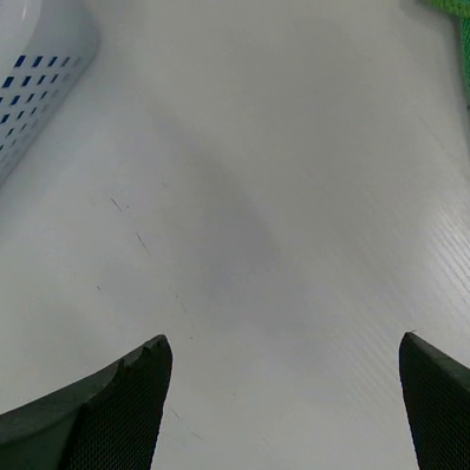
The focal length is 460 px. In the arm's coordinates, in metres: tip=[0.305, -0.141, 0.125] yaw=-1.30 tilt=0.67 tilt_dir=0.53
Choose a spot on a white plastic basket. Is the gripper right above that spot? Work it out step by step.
White plastic basket: at (14, 106)
Going straight down, the gripper lands at: (325, 268)
Error right in the picture ≈ -0.135 m
Error up in the picture ≈ 0.082 m
Picture right, in the arm's axes = (cos(yaw), sin(yaw)) = (cos(-1.30), sin(-1.30)) = (0.267, -0.964)
Picture up, in the arm's axes = (-sin(yaw), cos(yaw)) = (0.964, 0.267)
Move = error right × picture right + error up × picture up = -0.135 × (0.267, -0.964) + 0.082 × (0.964, 0.267) = (0.043, 0.152) m
New position = tip + move = (0.305, -0.141) + (0.043, 0.152) = (0.348, 0.011) m
Length of the move = √(0.043² + 0.152²) = 0.158 m
Lined up (within 0.02 m)? 0.158 ≥ 0.02, so no
